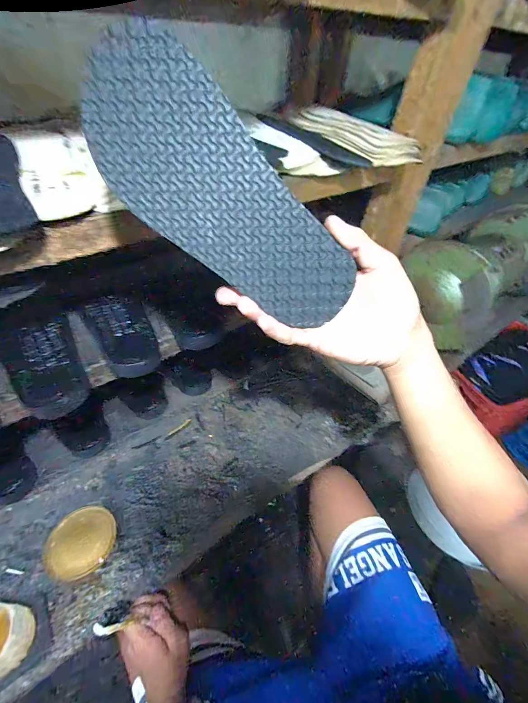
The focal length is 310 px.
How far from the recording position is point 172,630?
1.382ft

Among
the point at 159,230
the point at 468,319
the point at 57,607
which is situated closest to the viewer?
the point at 159,230

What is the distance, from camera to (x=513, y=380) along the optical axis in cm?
122.8

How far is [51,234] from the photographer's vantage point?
0.31 m

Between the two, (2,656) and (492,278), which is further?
(492,278)

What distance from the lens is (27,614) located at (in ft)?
1.28

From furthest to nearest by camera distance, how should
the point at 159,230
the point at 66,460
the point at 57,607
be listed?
the point at 66,460 → the point at 57,607 → the point at 159,230

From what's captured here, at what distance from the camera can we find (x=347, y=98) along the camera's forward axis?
71.7cm

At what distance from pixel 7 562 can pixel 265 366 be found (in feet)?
1.75

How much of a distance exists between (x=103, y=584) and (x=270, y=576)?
0.25 meters

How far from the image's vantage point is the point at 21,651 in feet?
1.21

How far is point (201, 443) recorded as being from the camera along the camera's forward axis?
60.7cm

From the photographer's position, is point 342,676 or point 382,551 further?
point 382,551

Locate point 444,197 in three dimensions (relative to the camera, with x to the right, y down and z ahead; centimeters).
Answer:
(42.7, -36.5, 74.4)

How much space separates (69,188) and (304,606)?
667 mm

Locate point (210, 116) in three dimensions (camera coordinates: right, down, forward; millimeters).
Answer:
(-37, -164, 219)

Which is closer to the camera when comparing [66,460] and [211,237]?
[211,237]

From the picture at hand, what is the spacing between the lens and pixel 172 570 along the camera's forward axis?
1.575ft

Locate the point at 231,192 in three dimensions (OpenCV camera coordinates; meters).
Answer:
(-0.024, -0.118, 0.232)

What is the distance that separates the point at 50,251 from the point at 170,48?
0.21 metres

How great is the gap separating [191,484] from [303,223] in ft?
1.60

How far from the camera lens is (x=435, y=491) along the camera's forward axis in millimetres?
329

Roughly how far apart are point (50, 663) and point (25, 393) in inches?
13.36
